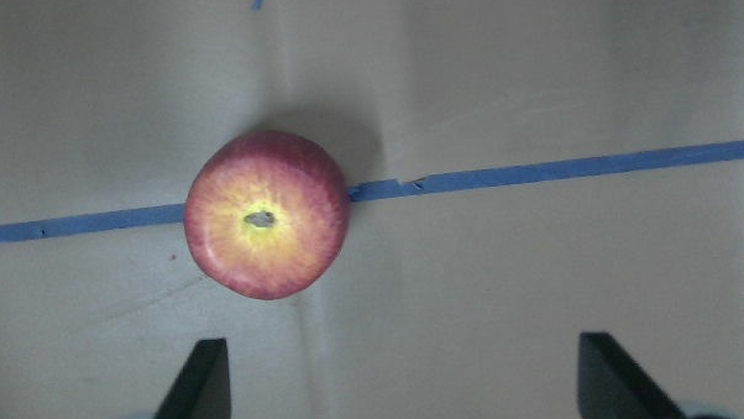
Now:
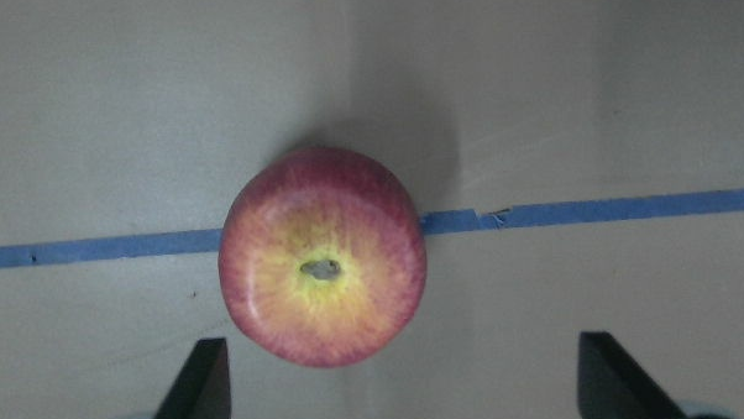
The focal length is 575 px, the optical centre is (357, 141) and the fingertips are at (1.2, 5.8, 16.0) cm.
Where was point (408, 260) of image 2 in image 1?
[326, 210]
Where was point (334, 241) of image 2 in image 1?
[268, 197]
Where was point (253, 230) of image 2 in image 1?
[206, 190]
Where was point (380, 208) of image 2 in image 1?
[302, 170]
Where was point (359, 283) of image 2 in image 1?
[289, 228]
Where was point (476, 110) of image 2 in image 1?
[393, 99]
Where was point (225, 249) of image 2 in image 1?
[187, 207]
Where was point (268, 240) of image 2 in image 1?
[218, 197]
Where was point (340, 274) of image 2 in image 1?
[274, 222]
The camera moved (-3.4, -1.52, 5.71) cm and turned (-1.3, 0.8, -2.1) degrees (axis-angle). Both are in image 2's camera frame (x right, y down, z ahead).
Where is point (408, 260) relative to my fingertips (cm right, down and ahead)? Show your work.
Same point in image 1: (326, 210)
Lens distortion: small
Corrected for the turn = (326, 210) rotated by (1.3, -0.8, 2.1) degrees = (316, 196)
Parallax in x = 316 - 408 = -92 px
Pixels from centre = 316 - 357 = -41 px
Depth = (focal length · move right - pixels from centre · move ahead) / parallax = (575 · (-3.4) - (-41) · 5.71) / (-92) = (-1955 - (-234.11)) / (-92) = -1720.89 / (-92) = 18.7 cm
Right of the camera = (x - centre x) · depth / focal length = (408 - 357) · 18.7 / 575 = 1.7 cm
Down from the camera = (y - centre y) · depth / focal length = (260 - 141) · 18.7 / 575 = 3.9 cm
From the fingertips = (right, down, depth) - fingertips = (1.7, 3.9, 18.7) - (1.2, 5.8, 16.0) = (0.5, -1.9, 2.7) cm
Would closing now pinch that exact spot? no
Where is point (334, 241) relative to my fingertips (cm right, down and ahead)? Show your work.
Same point in image 1: (268, 197)
Lens distortion: small
Corrected for the turn = (268, 197) rotated by (1.3, -0.8, 2.1) degrees = (258, 181)
Parallax in x = 258 - 334 = -76 px
Pixels from centre = 258 - 357 = -99 px
Depth = (focal length · move right - pixels from centre · move ahead) / parallax = (575 · (-3.4) - (-99) · 5.71) / (-76) = (-1955 - (-565.29)) / (-76) = -1389.71 / (-76) = 18.3 cm
Right of the camera = (x - centre x) · depth / focal length = (334 - 357) · 18.3 / 575 = -0.7 cm
Down from the camera = (y - centre y) · depth / focal length = (241 - 141) · 18.3 / 575 = 3.2 cm
From the fingertips = (right, down, depth) - fingertips = (-0.7, 3.2, 18.3) - (1.2, 5.8, 16.0) = (-1.9, -2.6, 2.3) cm
Would closing now pinch that exact spot? no
